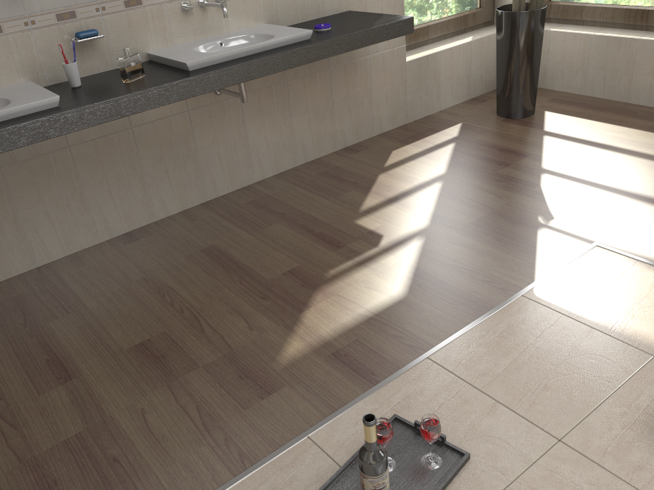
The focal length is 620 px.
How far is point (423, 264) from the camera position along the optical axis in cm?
257

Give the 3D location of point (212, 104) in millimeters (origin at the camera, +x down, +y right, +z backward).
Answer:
(-717, -583, -3163)

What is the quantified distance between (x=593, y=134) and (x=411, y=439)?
101 inches

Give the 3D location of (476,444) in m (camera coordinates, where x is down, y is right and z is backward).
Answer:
(0.55, 0.41, -1.73)

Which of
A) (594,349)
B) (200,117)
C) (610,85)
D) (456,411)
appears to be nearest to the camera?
(456,411)

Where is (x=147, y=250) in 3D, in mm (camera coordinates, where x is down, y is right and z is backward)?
(28, -846, -2913)

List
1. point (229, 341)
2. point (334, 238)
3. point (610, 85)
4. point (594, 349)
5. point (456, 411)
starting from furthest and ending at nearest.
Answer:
1. point (610, 85)
2. point (334, 238)
3. point (229, 341)
4. point (594, 349)
5. point (456, 411)

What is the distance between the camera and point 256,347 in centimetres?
220

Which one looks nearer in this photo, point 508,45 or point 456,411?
point 456,411

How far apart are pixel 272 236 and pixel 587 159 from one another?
68.2 inches

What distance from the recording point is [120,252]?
2.93m

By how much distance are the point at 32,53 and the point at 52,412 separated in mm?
1489

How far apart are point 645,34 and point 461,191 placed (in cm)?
181

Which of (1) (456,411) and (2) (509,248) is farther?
(2) (509,248)

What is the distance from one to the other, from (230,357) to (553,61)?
10.8 feet

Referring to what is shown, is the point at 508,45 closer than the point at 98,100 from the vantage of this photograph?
No

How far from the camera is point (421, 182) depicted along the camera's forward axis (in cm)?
328

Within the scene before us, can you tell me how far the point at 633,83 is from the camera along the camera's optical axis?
3.94m

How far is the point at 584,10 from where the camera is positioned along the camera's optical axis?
13.7ft

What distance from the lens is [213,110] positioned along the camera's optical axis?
3.18 meters

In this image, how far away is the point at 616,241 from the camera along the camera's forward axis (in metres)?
2.59

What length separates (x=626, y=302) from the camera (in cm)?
222

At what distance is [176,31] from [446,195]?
59.8 inches
